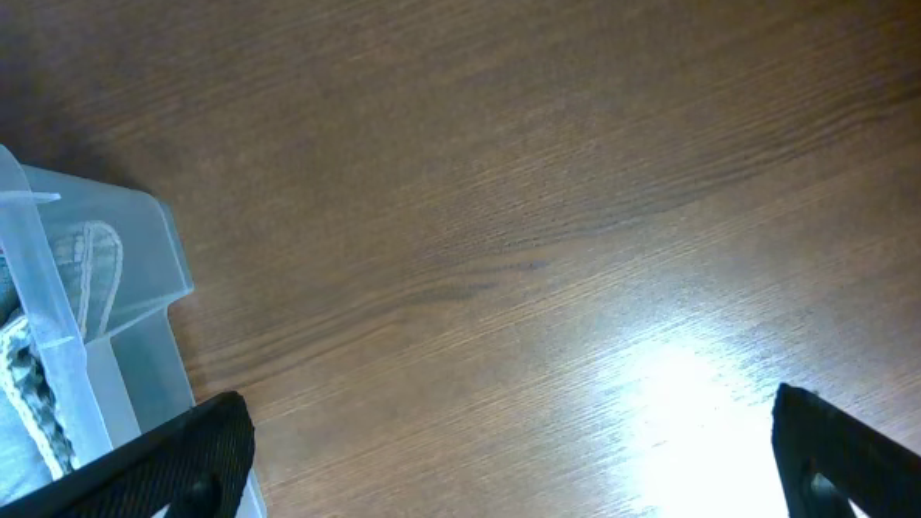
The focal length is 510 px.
gap between jaw tips and the container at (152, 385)? Give it in meters. Number only.
0.293
